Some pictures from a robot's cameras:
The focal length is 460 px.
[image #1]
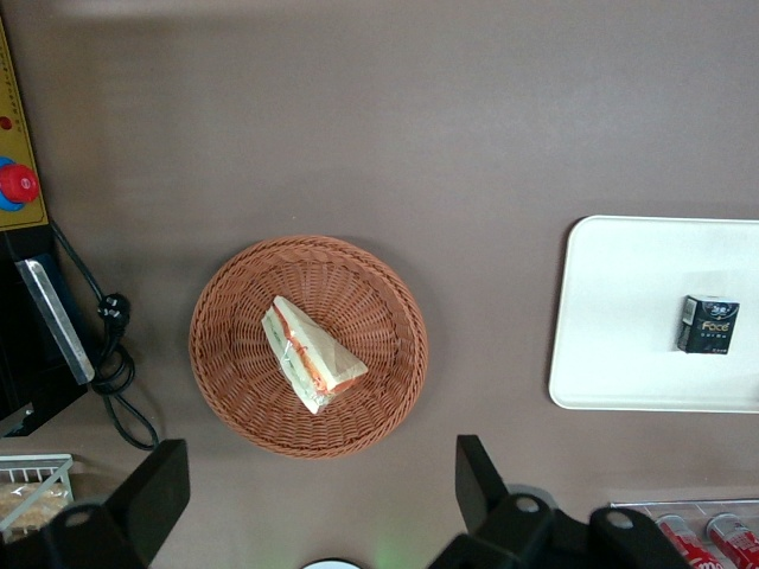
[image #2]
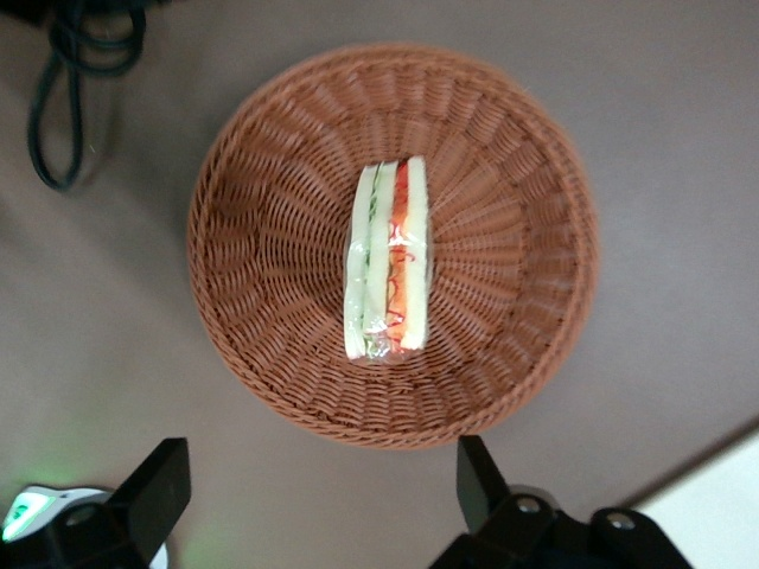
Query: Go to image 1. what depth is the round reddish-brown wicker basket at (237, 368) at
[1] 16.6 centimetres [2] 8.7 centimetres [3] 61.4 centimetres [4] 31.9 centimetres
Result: [3] 61.4 centimetres
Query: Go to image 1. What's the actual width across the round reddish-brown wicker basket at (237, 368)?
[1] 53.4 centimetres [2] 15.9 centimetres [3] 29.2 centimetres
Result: [3] 29.2 centimetres
